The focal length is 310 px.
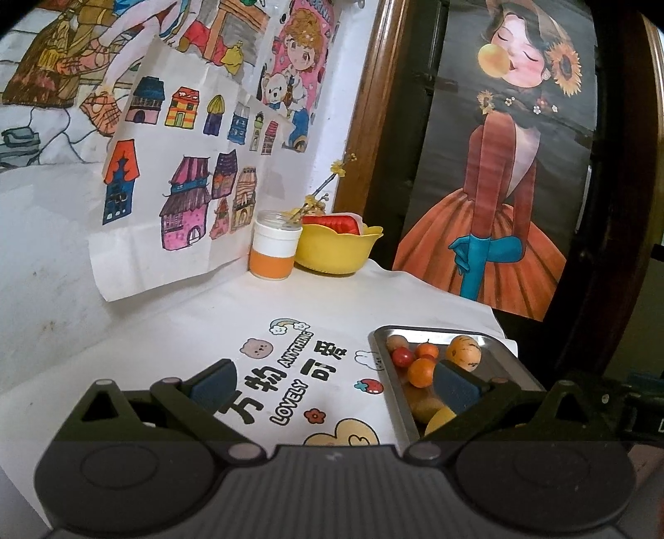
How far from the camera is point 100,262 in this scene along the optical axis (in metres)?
0.22

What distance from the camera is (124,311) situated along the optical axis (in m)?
0.27

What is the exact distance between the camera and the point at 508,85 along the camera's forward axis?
708 mm

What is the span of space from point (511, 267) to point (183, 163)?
3.131 feet

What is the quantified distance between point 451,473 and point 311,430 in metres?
0.20

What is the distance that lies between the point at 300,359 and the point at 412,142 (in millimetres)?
778

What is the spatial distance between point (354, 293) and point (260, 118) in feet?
1.11

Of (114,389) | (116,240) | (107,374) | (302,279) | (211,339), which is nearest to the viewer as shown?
(114,389)

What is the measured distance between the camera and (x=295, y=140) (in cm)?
55.9

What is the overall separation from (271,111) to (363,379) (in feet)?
1.38

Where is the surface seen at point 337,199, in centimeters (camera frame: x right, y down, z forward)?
(0.6, -21.5, 72.9)

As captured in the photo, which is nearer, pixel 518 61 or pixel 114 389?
pixel 114 389

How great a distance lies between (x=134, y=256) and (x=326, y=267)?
0.37 meters

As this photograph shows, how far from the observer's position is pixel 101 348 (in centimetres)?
23.1

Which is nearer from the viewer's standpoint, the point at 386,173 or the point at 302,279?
the point at 302,279

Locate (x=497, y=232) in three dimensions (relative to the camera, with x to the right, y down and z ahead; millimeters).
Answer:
(511, -174, 863)

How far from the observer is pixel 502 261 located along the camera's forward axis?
0.88 metres

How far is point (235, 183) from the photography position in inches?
15.99

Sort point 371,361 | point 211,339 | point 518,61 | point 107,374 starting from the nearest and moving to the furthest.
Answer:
point 107,374
point 211,339
point 371,361
point 518,61

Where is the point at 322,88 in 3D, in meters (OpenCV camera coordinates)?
(-0.029, -0.453, 0.593)

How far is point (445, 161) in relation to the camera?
83.4 centimetres

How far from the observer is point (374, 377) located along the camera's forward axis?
0.32m
